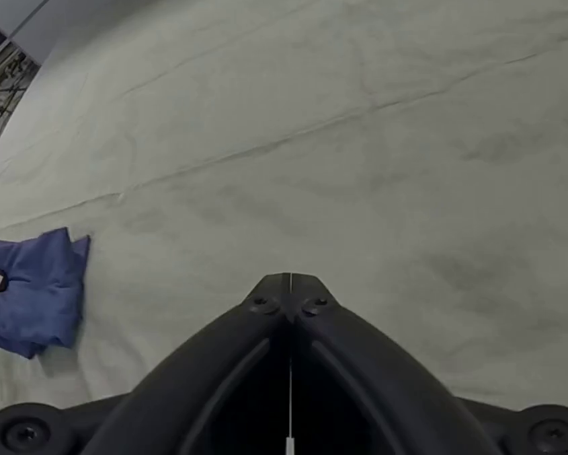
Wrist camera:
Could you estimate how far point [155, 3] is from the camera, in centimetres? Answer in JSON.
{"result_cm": 75.0}
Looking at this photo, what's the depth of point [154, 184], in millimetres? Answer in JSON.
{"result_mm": 432}
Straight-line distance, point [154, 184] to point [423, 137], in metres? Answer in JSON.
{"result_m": 0.302}
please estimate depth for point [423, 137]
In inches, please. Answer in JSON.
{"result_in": 11.2}
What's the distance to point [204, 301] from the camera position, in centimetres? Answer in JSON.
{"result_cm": 33.1}
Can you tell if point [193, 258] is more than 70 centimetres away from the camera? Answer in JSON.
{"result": false}
